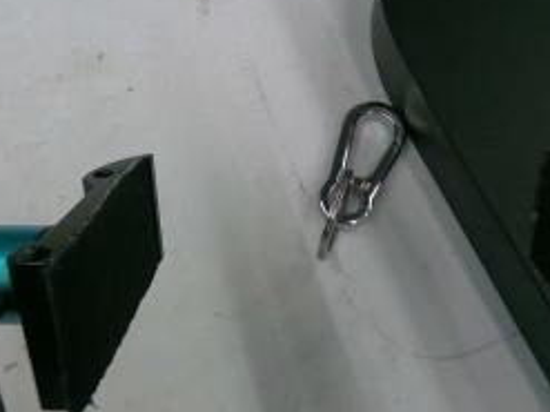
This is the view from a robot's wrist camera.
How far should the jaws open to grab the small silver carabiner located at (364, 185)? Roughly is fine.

around 0.02 meters

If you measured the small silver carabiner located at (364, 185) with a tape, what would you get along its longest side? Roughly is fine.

around 0.05 meters

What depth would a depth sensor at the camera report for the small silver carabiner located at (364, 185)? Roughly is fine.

around 0.17 meters

